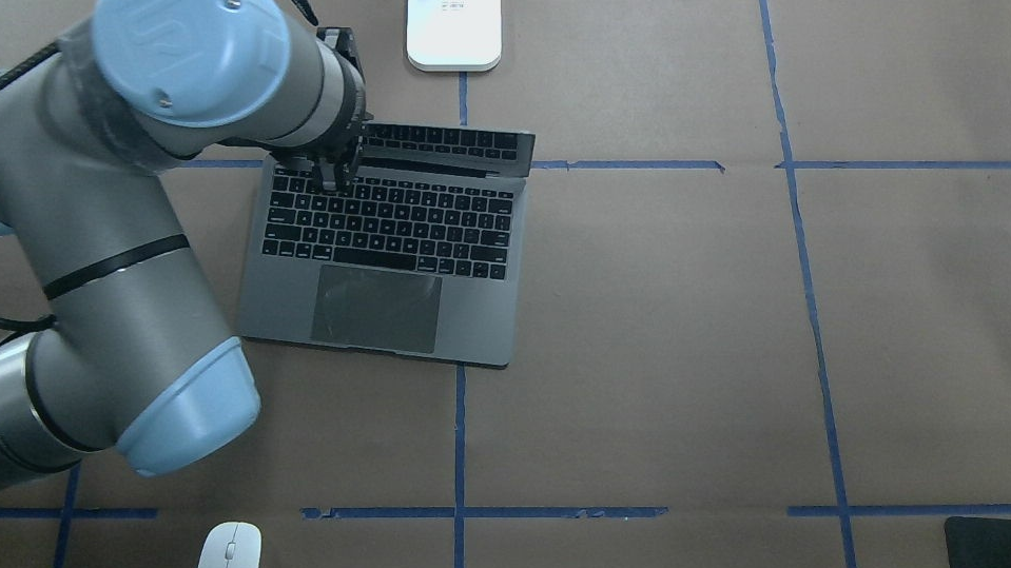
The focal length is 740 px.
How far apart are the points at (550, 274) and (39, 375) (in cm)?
56.8
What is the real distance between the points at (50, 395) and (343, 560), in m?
0.446
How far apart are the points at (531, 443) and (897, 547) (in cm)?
38.3
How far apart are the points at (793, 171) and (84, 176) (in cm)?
78.9
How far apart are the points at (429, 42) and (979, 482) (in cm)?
79.2
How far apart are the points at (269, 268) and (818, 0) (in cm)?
79.0
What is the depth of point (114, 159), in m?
0.365
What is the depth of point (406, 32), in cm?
94.3
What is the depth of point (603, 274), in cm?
85.2
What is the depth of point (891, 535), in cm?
75.5
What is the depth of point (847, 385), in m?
0.807
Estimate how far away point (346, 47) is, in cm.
56.8
